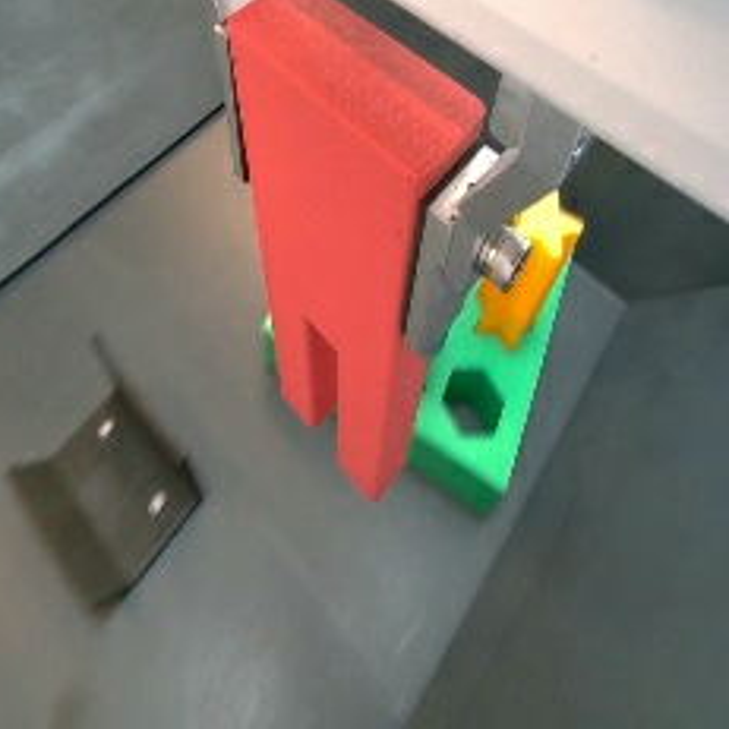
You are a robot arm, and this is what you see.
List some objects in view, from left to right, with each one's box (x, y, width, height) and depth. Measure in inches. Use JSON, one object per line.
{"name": "black metal bracket", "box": [9, 338, 193, 268], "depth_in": 16.6}
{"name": "green block with holes", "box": [262, 265, 306, 249], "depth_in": 17.7}
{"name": "yellow star-shaped block", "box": [477, 193, 107, 157], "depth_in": 14.3}

